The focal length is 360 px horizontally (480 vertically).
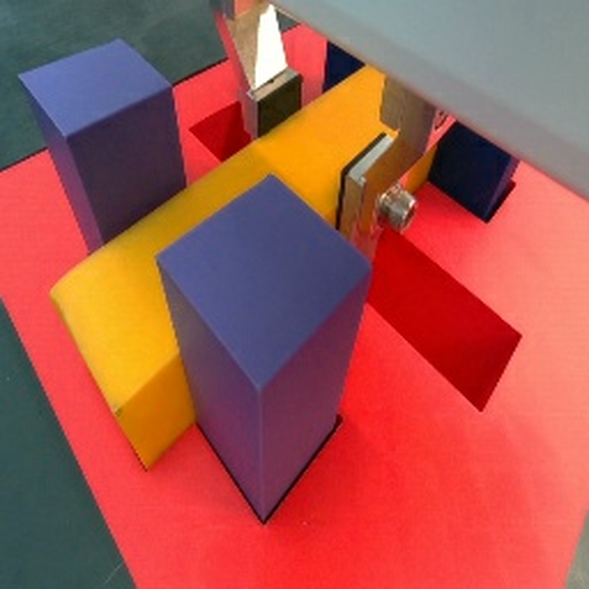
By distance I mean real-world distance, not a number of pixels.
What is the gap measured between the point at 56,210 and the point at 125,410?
0.345 ft

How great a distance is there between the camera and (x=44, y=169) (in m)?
0.166

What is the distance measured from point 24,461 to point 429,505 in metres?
0.164

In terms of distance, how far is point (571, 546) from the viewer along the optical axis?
0.099 metres

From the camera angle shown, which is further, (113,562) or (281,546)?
(113,562)

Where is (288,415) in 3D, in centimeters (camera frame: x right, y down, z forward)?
(0.0, 1.8, 7.3)

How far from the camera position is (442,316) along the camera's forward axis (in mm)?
157

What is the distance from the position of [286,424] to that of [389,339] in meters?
0.066

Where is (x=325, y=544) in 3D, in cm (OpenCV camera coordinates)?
(1.0, 5.0, 9.6)

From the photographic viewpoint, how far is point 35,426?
0.533 feet

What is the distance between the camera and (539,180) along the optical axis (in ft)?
0.590

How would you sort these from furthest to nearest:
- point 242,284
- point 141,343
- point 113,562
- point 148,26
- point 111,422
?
point 148,26 → point 113,562 → point 111,422 → point 141,343 → point 242,284

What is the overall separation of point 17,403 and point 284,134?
0.506ft

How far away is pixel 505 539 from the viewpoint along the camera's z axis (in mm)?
99

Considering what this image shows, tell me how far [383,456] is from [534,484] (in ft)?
0.149

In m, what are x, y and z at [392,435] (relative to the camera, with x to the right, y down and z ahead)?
(0.033, 0.033, 0.112)

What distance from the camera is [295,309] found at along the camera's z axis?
6.6cm

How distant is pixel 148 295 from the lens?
3.81 inches

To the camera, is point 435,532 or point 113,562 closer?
point 435,532

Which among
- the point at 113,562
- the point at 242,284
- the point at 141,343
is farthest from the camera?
the point at 113,562

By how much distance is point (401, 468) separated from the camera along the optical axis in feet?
0.352

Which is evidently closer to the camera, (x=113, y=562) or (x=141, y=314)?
(x=141, y=314)

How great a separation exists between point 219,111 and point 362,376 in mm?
138
